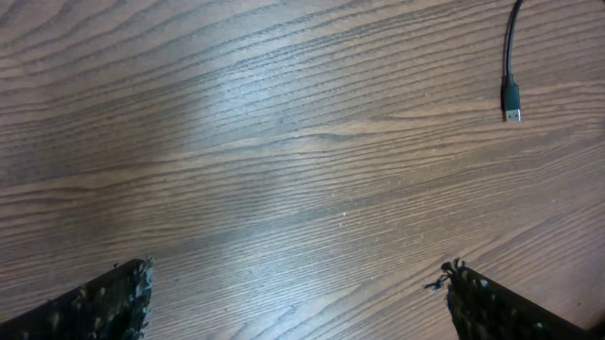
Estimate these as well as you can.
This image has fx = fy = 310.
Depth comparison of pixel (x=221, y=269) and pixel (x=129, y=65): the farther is pixel (x=221, y=269).
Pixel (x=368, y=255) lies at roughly 308 millimetres from the camera.
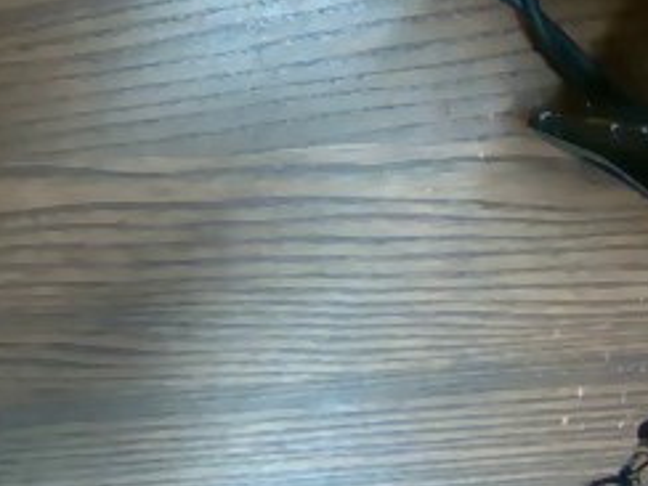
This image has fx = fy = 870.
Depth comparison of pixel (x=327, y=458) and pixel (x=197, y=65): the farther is pixel (x=327, y=458).
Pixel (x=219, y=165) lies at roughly 254 millimetres from the camera.
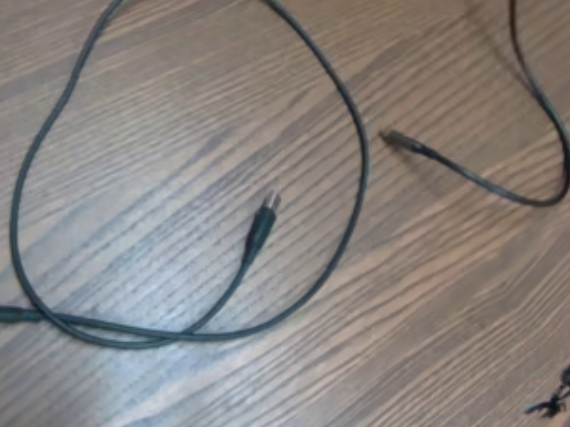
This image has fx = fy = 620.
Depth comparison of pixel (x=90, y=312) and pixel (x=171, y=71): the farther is pixel (x=171, y=71).
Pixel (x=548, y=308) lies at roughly 449 millimetres from the camera.
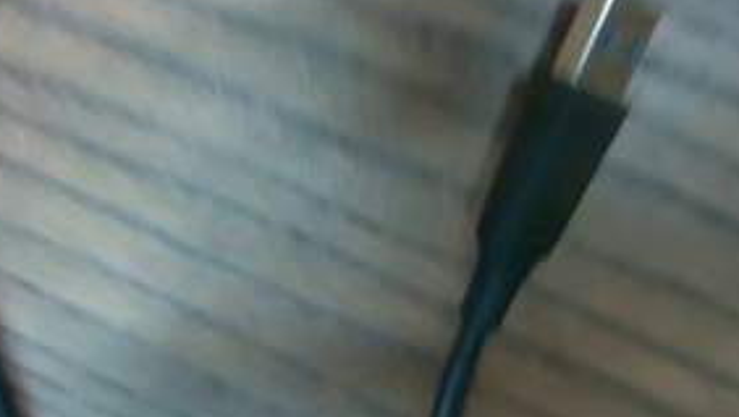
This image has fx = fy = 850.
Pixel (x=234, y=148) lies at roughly 130 millimetres from the camera.
